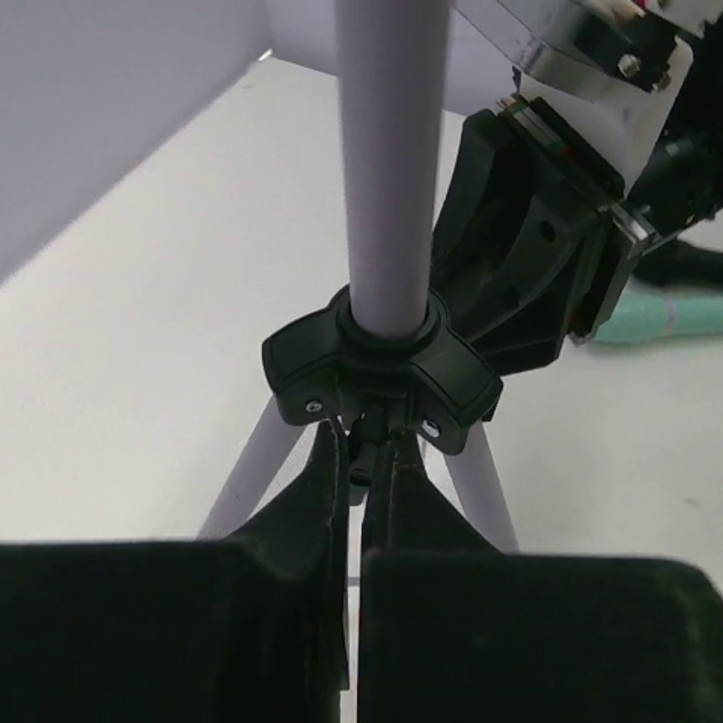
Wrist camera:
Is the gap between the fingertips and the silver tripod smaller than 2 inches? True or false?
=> false
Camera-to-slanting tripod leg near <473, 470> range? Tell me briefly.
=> The slanting tripod leg near <473, 470> sits about 6.5 inches away.
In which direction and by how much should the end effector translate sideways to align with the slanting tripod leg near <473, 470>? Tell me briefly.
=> 1.0 inches right, approximately.
